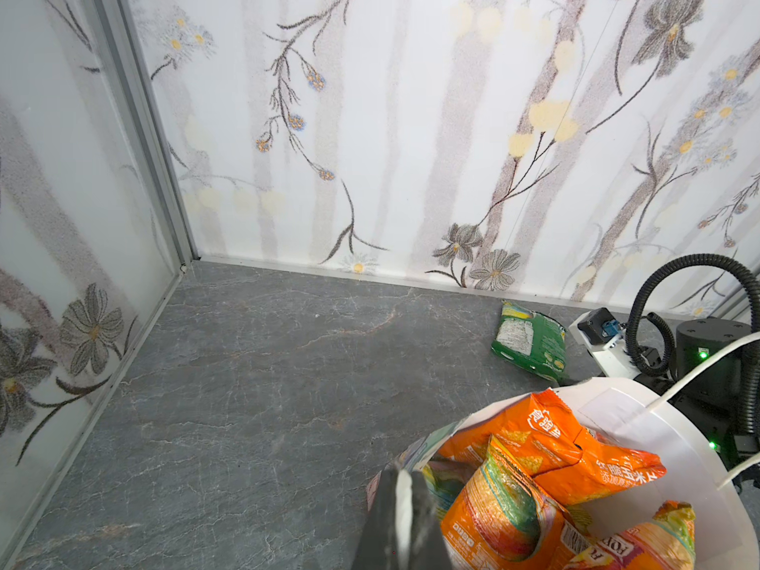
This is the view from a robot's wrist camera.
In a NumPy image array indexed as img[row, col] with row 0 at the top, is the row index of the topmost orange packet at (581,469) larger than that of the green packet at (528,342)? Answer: yes
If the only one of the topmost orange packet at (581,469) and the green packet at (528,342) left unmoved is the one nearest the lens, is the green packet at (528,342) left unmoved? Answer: no
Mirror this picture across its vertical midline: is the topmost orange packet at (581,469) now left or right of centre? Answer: left
